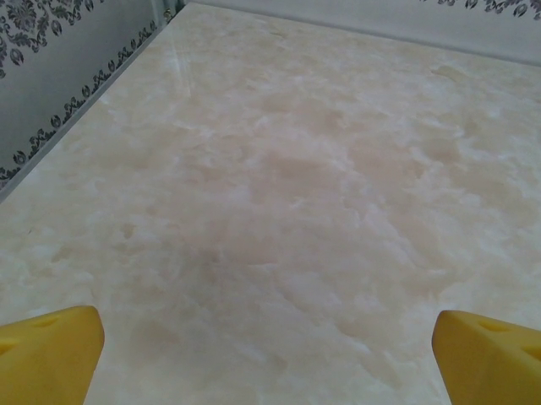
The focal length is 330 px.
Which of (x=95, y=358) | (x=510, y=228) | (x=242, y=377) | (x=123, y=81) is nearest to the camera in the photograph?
(x=95, y=358)

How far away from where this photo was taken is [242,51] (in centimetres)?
41.0

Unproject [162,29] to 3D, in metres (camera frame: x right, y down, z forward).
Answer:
(-0.134, -0.230, 0.432)

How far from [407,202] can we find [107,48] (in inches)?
15.78

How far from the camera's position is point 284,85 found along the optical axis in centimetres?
37.4

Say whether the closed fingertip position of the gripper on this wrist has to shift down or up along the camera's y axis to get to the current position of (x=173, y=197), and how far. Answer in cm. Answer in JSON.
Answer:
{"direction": "up", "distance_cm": 4.0}

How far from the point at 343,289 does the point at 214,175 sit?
14.3 centimetres

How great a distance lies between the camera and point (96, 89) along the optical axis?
42.3cm

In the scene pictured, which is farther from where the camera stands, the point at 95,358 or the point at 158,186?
the point at 158,186

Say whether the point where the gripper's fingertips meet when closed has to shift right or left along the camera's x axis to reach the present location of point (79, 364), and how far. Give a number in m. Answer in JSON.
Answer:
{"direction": "left", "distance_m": 0.049}

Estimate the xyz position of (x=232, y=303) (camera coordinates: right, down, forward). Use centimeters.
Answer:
(-2.2, 6.7, 22.7)

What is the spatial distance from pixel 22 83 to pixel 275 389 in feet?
1.156

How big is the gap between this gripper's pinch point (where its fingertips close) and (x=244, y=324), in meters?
0.134

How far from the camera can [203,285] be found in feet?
0.765

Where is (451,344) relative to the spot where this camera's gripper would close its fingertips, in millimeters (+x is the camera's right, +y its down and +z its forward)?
(48, 3, -7)

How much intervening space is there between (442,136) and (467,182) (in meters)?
0.061

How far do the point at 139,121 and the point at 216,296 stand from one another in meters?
0.199

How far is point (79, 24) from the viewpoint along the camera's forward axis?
1.202ft

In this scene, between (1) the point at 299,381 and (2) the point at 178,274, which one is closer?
(1) the point at 299,381

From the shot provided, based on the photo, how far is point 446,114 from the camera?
0.357 metres

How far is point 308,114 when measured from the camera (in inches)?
13.63

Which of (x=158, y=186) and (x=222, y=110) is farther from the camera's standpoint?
(x=222, y=110)

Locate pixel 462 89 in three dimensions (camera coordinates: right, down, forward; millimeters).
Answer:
(232, -137, 386)

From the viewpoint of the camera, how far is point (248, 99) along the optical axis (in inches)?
14.02

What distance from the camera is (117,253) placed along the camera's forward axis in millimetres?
244

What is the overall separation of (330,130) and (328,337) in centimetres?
20.1

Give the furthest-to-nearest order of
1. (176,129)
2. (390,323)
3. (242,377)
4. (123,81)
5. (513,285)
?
(123,81)
(176,129)
(513,285)
(390,323)
(242,377)
